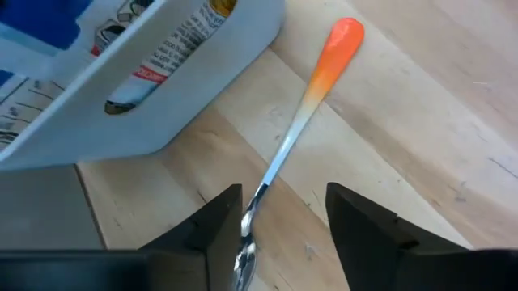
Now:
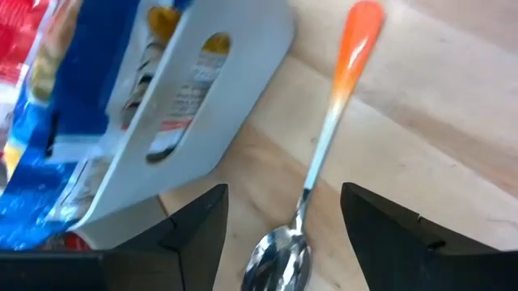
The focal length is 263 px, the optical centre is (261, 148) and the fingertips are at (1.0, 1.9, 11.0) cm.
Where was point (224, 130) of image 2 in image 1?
[188, 107]
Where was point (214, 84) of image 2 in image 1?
[202, 46]
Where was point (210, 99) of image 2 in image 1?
[191, 62]
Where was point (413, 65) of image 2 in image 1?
[380, 86]
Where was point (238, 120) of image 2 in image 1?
[204, 100]
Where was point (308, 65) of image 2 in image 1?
[286, 64]
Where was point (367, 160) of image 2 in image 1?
[325, 164]
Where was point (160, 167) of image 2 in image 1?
[116, 122]
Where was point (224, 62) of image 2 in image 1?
[222, 24]
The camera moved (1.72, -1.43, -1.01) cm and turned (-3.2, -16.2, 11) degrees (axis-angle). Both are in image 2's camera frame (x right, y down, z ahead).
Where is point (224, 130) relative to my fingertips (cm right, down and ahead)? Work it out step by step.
Same point in image 1: (188, 107)
Lens distortion: small
Corrected for the turn = (188, 107) rotated by (3.2, 16.2, -11) degrees = (256, 101)
Shift in x = 256 − 224 = 32 px
Pixels from centre = 256 − 261 = -5 px
Depth = (focal length × move right − pixels from centre × move ahead) ÷ shift = (263 × 1.72 − (-5) × (-1.01)) ÷ 32 = (452.36 − 5.05) ÷ 32 = 447.31 ÷ 32 = 14.0 cm
Right of the camera = (x − centre x) × depth ÷ focal length = (224 − 261) × 14.0 ÷ 263 = -2.0 cm
Down from the camera = (y − centre y) × depth ÷ focal length = (130 − 148) × 14.0 ÷ 263 = -1.0 cm
Offset = (right, down, depth) − fingertips = (-2.0, -1.0, 14.0) − (1.0, 1.9, 11.0) = (-3.0, -2.9, 3.0) cm
Between the fingers? no
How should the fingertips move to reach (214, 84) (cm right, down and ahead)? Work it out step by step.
Same point in image 1: (202, 46)
Lens distortion: small
Corrected for the turn = (202, 46) rotated by (3.2, 16.2, -11) degrees = (257, 38)
Shift in y = 38 − 84 = -46 px
Pixels from centre = 38 − 148 = -110 px
Depth = (focal length × move down − pixels from centre × move ahead) ÷ shift = (263 × (-1.43) − (-110) × (-1.01)) ÷ (-46) = (-376.09 − 111.1) ÷ (-46) = -487.19 ÷ (-46) = 10.6 cm
Right of the camera = (x − centre x) × depth ÷ focal length = (214 − 261) × 10.6 ÷ 263 = -1.9 cm
Down from the camera = (y − centre y) × depth ÷ focal length = (84 − 148) × 10.6 ÷ 263 = -2.6 cm
Offset = (right, down, depth) − fingertips = (-1.9, -2.6, 10.6) − (1.0, 1.9, 11.0) = (-2.9, -4.5, -0.4) cm
Between the fingers? no
